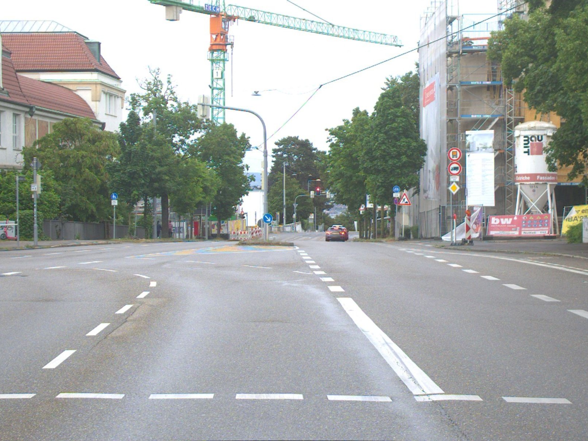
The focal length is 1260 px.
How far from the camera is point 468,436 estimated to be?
8517mm

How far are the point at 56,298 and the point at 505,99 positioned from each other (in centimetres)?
5903

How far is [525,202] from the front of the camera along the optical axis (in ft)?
251

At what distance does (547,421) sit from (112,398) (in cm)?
329

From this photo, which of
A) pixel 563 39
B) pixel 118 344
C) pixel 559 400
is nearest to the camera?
pixel 559 400

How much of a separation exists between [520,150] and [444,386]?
6520cm

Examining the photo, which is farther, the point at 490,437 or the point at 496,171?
the point at 496,171

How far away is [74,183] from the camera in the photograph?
79575 millimetres

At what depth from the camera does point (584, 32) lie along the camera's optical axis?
40206mm

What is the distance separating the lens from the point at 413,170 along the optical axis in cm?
7588

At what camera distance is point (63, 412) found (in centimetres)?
921

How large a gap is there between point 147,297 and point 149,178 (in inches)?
2269

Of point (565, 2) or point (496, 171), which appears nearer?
point (565, 2)

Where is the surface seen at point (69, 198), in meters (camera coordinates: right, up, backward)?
(-12.18, 1.19, -68.11)

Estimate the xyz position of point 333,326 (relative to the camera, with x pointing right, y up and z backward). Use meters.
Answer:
(0.50, -1.34, -16.00)

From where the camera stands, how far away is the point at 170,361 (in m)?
12.1

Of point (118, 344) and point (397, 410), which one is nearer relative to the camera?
point (397, 410)

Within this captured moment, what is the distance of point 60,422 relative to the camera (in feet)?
28.5

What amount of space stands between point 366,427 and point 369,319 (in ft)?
26.9

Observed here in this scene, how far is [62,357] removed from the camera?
1260cm

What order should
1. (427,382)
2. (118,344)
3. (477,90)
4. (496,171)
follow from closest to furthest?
(427,382)
(118,344)
(496,171)
(477,90)

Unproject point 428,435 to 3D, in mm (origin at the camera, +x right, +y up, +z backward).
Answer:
(887, -1413, -8328)

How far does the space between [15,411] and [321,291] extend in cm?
1356
